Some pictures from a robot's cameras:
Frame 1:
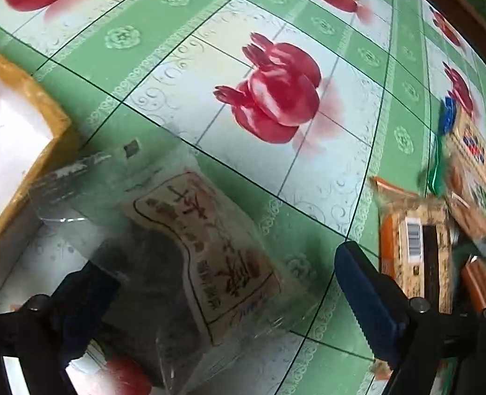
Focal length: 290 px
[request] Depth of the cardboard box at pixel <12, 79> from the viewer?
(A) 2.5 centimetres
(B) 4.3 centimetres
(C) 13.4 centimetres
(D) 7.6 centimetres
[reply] (D)
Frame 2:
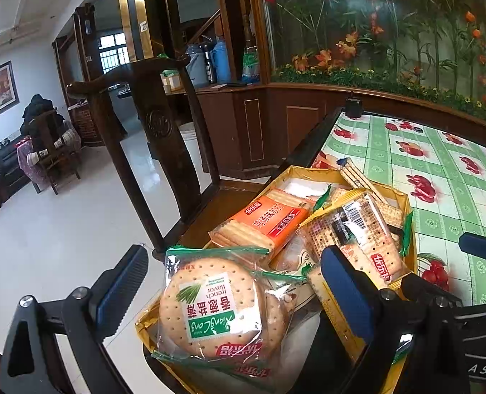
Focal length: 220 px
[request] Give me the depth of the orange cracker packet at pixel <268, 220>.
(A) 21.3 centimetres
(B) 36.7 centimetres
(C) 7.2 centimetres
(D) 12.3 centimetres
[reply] (A)
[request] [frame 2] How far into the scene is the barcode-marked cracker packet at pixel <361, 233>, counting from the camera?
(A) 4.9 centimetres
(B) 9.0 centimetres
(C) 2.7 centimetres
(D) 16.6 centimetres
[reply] (D)
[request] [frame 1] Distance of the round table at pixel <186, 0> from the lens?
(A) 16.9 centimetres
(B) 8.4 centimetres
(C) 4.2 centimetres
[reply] (A)
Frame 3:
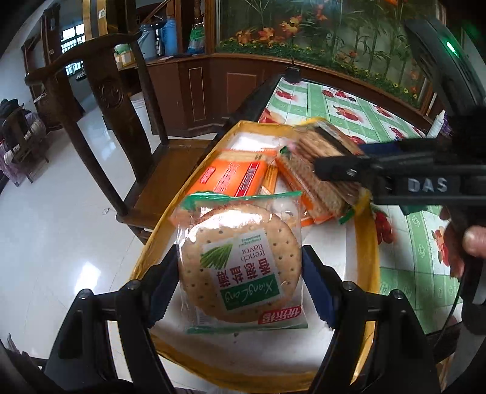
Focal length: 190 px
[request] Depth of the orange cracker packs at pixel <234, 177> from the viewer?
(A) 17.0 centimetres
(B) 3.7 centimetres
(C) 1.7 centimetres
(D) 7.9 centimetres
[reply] (A)
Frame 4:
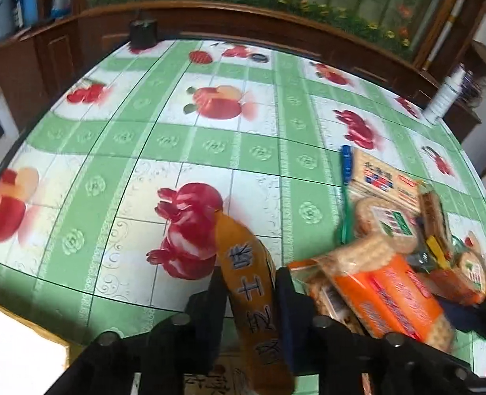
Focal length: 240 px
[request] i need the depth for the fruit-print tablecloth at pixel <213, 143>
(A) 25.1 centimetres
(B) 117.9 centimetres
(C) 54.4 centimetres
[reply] (A)
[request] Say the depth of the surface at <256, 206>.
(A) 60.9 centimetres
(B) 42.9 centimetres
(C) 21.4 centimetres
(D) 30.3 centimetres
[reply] (C)
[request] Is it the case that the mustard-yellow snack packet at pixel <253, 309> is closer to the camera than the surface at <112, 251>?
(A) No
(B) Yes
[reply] (B)
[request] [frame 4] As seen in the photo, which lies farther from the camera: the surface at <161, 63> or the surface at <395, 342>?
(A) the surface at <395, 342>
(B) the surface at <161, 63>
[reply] (B)
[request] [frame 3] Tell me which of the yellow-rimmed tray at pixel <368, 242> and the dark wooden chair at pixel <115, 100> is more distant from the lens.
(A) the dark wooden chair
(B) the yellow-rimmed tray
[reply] (A)
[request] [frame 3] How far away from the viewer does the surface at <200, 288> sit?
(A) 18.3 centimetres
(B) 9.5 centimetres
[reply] (B)
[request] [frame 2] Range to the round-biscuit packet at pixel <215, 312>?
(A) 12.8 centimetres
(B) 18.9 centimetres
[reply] (A)
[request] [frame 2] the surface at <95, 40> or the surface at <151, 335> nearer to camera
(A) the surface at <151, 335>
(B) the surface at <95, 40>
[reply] (A)
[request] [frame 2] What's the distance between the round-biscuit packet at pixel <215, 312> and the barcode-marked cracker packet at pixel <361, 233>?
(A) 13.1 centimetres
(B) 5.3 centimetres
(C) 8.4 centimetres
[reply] (A)
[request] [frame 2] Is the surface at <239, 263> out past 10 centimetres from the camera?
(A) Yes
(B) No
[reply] (A)
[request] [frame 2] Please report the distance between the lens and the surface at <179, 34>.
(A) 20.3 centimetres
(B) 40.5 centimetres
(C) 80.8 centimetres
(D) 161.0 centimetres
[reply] (D)
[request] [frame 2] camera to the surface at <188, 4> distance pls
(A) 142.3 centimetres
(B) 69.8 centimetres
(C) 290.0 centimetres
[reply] (C)
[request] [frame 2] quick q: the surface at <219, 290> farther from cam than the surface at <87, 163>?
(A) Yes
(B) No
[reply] (B)
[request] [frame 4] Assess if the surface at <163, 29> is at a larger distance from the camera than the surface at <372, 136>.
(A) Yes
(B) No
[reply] (A)
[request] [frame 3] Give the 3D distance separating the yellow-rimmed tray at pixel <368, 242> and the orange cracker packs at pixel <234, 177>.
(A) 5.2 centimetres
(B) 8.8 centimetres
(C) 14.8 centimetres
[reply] (C)
